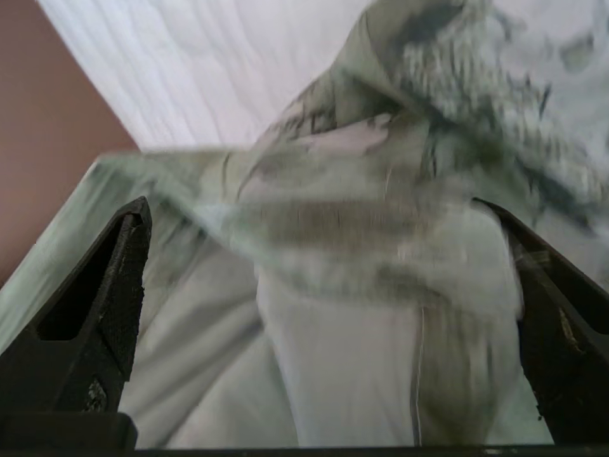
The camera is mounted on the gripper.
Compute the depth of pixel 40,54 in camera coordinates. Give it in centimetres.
Somewhere near 117.8 centimetres.

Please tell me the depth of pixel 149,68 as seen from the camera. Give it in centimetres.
Approximately 52.1 centimetres.

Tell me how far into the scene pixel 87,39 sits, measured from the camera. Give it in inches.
I'd estimate 22.9 inches.

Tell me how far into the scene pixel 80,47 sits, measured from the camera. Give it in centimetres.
The camera is 61.8 centimetres from pixel 80,47.

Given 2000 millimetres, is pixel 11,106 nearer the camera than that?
yes

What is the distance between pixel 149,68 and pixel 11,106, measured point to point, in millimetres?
About 951 millimetres.

